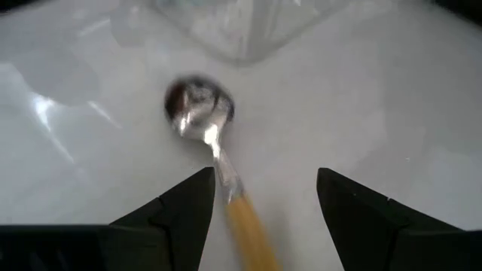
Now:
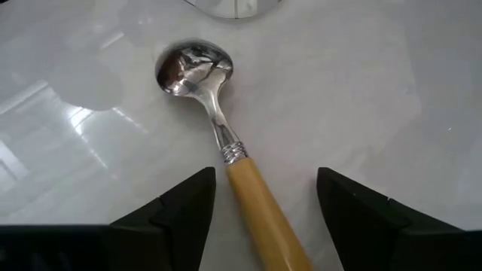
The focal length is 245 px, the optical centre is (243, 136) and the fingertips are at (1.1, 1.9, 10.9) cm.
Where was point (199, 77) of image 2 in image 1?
[203, 115]
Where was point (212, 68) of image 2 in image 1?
[214, 107]
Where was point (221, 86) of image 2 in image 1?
[223, 126]
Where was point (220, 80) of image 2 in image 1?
[222, 120]
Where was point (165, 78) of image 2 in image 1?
[172, 111]
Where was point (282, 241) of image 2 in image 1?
out of view
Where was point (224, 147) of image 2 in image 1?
[225, 182]
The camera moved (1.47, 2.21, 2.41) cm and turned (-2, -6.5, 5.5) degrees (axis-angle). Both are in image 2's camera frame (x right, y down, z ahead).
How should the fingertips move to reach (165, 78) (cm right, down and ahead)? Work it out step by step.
Match in image 1: (172, 111)
Lens distortion: small
Without the rotation = (172, 111) rotated by (2, 6.5, -5.5) degrees = (199, 109)
Shift in x = 199 - 165 = 34 px
Pixels from centre = 199 - 243 = -44 px
Depth = (focal length * move right - pixels from centre * move ahead) / shift = (245 * 1.47 - (-44) * 2.41) / 34 = (360.15 - (-106.04)) / 34 = 466.19 / 34 = 13.7 cm
Right of the camera = (x - centre x) * depth / focal length = (165 - 243) * 13.7 / 245 = -4.4 cm
Down from the camera = (y - centre y) * depth / focal length = (78 - 136) * 13.7 / 245 = -3.2 cm
Offset = (right, down, depth) - fingertips = (-4.4, -3.2, 13.7) - (1.1, 1.9, 10.9) = (-5.5, -5.1, 2.8) cm
Between the fingers? no
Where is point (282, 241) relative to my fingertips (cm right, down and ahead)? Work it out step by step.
Match in image 1: out of view, so can't triangulate
Depth by eye: about 9.3 cm
Right of the camera = (x - centre x) * depth / focal length = (282 - 243) * 9.3 / 245 = 1.5 cm
Down from the camera = (y - centre y) * depth / focal length = (241 - 136) * 9.3 / 245 = 4.0 cm
Offset = (right, down, depth) - fingertips = (1.5, 4.0, 9.3) - (1.1, 1.9, 10.9) = (0.4, 2.1, -1.6) cm
Between the fingers? maybe
